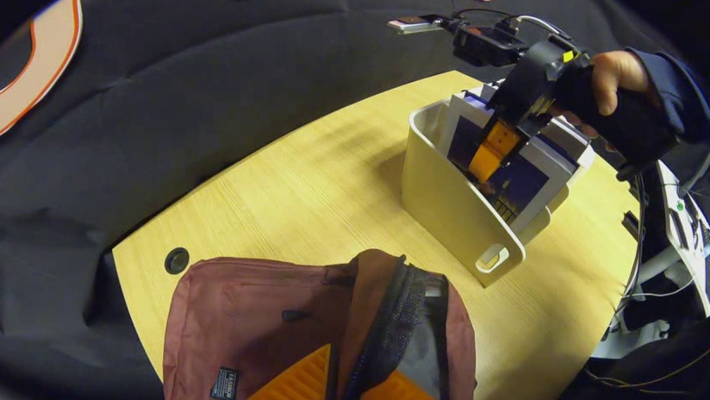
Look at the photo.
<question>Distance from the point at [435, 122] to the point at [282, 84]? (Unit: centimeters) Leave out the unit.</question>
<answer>26.6</answer>
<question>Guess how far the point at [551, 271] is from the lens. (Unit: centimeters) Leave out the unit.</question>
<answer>38.9</answer>
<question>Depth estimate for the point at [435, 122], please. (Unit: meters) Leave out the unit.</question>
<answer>0.387</answer>
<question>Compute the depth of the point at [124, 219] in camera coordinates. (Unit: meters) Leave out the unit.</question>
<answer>0.400</answer>
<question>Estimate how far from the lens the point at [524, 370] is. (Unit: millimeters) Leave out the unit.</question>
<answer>284</answer>
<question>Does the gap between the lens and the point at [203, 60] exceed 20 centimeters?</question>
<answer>yes</answer>
